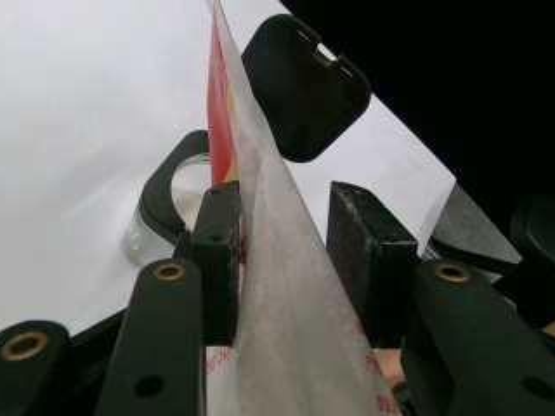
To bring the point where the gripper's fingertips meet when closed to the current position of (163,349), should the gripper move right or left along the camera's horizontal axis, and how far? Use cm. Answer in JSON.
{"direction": "left", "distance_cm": 1.8}

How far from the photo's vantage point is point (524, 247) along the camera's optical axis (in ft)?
1.167

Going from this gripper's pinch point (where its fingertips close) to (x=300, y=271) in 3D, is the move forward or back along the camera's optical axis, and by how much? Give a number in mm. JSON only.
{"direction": "back", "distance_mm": 29}

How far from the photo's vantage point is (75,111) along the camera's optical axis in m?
0.281

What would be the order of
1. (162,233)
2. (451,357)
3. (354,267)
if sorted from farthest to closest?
(162,233) → (354,267) → (451,357)

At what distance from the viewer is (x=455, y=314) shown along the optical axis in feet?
0.213

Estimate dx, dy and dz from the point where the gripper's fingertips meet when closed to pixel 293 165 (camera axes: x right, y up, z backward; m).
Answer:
(0.014, 0.043, -0.255)

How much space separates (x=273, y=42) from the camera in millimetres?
200

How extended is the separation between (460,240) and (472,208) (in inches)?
7.15

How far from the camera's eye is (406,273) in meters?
0.081

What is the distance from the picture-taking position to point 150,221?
0.200 m

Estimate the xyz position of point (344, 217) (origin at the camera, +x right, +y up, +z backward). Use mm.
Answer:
(17, -2, -99)

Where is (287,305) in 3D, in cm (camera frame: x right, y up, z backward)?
(0.2, -2.0, -7.7)

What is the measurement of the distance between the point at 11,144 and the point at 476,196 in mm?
1336

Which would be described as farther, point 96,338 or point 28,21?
point 28,21

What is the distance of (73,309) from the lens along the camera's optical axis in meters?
0.232

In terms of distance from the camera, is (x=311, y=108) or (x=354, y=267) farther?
(x=311, y=108)

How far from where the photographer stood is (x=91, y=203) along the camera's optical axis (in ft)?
0.858

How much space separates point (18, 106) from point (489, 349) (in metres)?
0.316

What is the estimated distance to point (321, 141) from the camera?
8.99 inches

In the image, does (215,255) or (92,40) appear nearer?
(215,255)

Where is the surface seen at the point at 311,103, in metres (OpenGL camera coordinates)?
(0.019, 0.059, -0.214)

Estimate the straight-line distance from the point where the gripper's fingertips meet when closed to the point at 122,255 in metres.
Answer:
0.187

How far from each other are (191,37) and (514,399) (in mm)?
389

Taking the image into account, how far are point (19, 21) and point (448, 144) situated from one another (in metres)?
1.128

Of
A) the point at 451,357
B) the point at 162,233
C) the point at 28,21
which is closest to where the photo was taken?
the point at 451,357

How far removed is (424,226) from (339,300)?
1.236 ft
